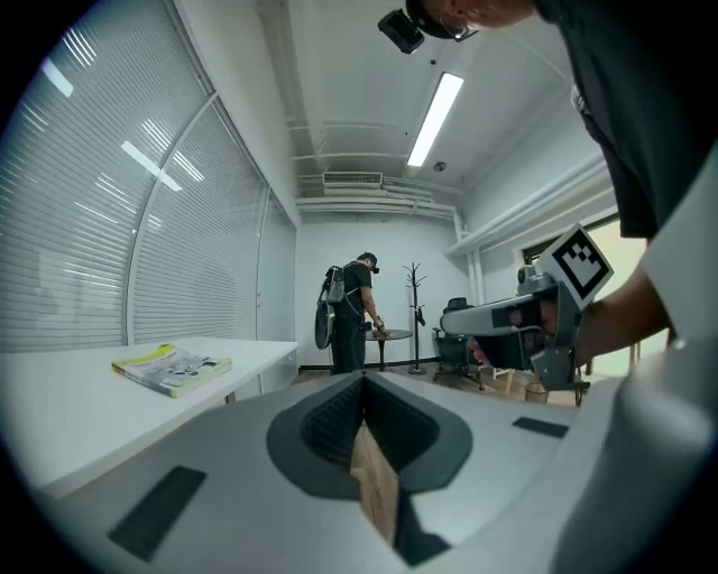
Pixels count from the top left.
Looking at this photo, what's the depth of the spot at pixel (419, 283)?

2.32 m

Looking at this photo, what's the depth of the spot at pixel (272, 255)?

1.48 m

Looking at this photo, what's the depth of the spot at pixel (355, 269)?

1.36 m

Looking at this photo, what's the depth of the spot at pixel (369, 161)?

1.92 m

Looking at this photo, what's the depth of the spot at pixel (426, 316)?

2.28 m

